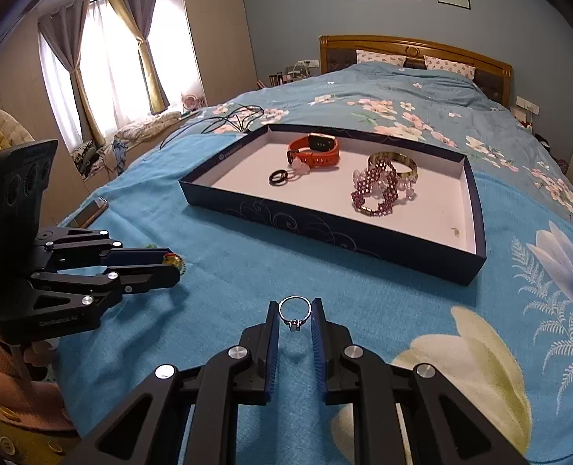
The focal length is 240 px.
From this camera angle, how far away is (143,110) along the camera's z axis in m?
1.935

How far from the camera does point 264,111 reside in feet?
3.118

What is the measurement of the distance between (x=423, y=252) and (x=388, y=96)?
0.897 meters

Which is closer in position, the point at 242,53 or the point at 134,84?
the point at 134,84

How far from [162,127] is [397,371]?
7.848 ft

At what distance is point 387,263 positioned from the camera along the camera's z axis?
16.5 cm

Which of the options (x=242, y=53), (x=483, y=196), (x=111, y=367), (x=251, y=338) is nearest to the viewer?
(x=251, y=338)

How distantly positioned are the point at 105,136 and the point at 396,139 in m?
2.532

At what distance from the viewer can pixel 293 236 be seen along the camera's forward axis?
0.200m

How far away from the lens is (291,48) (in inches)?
80.43

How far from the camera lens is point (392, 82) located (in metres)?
1.066

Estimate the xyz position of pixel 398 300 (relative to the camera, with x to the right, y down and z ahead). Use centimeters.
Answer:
(7.4, 4.5, 14.1)

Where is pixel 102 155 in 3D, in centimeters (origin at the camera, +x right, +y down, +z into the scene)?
(-158.3, -69.5, 150.7)

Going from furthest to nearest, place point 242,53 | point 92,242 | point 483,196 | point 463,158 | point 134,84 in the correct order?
point 242,53
point 134,84
point 463,158
point 483,196
point 92,242

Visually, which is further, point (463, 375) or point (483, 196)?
point (483, 196)

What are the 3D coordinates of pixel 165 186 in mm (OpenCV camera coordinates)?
(-175, -69, 308)

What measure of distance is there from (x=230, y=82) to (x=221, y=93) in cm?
19.0

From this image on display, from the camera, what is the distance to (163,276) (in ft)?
0.485

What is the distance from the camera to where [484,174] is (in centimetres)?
22.8

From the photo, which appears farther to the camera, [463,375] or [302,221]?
[302,221]

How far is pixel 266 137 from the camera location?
0.362 meters

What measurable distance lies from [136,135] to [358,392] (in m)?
2.313

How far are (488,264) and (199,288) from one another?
0.788 feet
